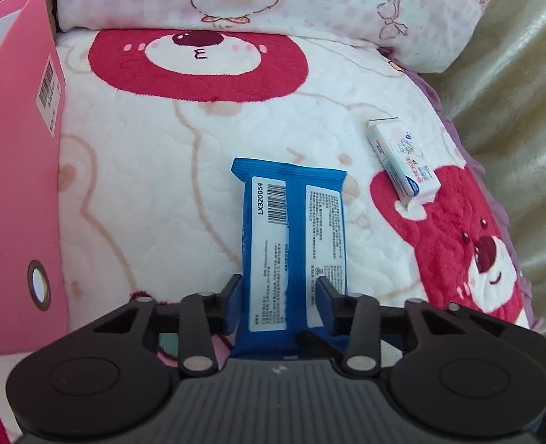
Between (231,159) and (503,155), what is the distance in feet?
1.905

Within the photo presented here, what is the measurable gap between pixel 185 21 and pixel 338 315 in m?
0.293

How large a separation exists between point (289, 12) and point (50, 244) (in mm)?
311

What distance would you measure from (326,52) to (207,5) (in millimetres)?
144

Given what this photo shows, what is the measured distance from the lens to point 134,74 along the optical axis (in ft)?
0.632

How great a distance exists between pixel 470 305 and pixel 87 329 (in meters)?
0.280

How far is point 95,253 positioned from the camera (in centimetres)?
14.4

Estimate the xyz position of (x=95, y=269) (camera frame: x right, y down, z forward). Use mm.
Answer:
(-106, 29, 141)

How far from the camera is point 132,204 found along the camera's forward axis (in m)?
0.160

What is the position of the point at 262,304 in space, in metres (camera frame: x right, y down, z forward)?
(-0.006, 0.042, 0.139)

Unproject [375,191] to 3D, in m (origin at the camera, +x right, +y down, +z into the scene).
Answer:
(0.086, -0.025, 0.222)

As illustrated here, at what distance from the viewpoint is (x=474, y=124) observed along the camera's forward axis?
1.677ft

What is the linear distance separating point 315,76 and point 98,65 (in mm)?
212

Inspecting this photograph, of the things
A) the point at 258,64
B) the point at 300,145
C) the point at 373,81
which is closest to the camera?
the point at 300,145

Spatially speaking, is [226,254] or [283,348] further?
[226,254]

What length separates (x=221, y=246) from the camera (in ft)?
0.554

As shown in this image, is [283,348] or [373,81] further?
[373,81]

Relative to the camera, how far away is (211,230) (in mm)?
170

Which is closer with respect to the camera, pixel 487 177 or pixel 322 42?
pixel 322 42

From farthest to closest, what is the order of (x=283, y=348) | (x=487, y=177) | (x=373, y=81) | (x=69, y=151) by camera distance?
(x=487, y=177)
(x=373, y=81)
(x=69, y=151)
(x=283, y=348)

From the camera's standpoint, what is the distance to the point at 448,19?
277 millimetres

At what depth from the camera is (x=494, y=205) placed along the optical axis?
0.271 meters

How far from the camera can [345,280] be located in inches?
6.48
